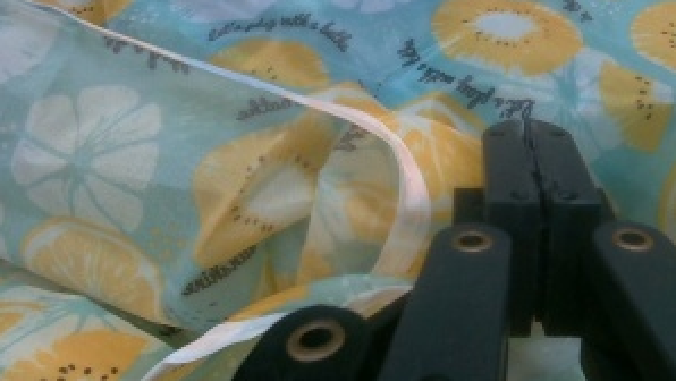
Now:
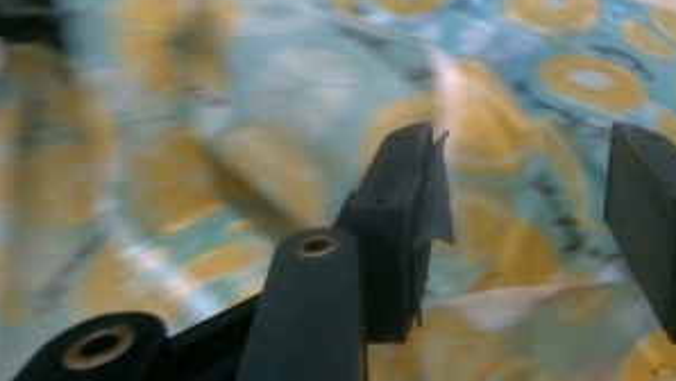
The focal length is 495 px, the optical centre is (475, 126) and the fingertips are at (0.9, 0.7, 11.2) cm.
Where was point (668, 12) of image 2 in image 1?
out of view
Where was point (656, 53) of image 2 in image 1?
out of view
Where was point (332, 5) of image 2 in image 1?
out of view
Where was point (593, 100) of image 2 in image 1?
[507, 58]
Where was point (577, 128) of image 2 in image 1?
[481, 104]
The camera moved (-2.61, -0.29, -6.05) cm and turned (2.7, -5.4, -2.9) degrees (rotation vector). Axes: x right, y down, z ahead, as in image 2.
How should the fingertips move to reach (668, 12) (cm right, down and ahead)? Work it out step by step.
Match in image 1: out of view, so can't triangulate
Depth by eye ~ 26.0 cm
Right of the camera = (x - centre x) * depth / focal length = (668 - 475) * 26.0 / 495 = 10.1 cm
Down from the camera = (y - centre y) * depth / focal length = (12 - 126) * 26.0 / 495 = -6.0 cm
Offset = (right, down, depth) - fingertips = (10.1, -6.0, 26.0) - (0.9, 0.7, 11.2) = (9.2, -6.7, 14.8) cm
Is that point where the fingertips would close? no
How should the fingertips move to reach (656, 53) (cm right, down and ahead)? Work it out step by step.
Match in image 1: out of view, so can't triangulate
Depth by eye ~ 23.3 cm
Right of the camera = (x - centre x) * depth / focal length = (656 - 475) * 23.3 / 495 = 8.5 cm
Down from the camera = (y - centre y) * depth / focal length = (53 - 126) * 23.3 / 495 = -3.4 cm
Offset = (right, down, depth) - fingertips = (8.5, -3.4, 23.3) - (0.9, 0.7, 11.2) = (7.6, -4.1, 12.1) cm
Is that point where the fingertips would close? no
